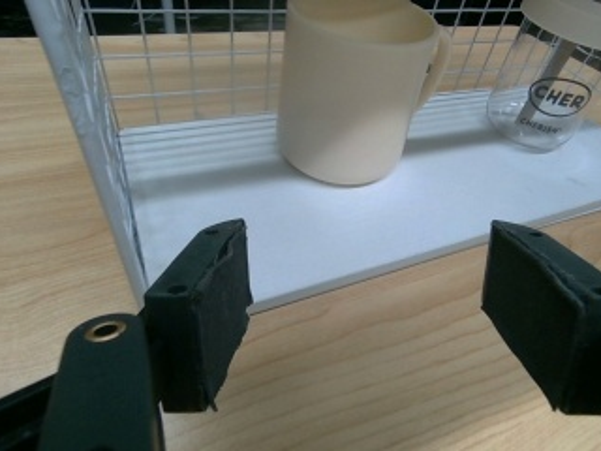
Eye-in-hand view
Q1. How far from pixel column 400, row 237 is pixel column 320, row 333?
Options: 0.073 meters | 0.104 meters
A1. 0.073 meters

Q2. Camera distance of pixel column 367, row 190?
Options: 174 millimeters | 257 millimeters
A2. 257 millimeters

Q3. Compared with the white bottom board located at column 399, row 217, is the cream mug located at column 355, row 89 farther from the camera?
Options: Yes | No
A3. No

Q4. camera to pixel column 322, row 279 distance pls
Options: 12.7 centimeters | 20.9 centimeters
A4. 20.9 centimeters

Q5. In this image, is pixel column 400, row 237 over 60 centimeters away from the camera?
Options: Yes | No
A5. No

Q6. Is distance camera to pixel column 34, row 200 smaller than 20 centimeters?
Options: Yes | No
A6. No

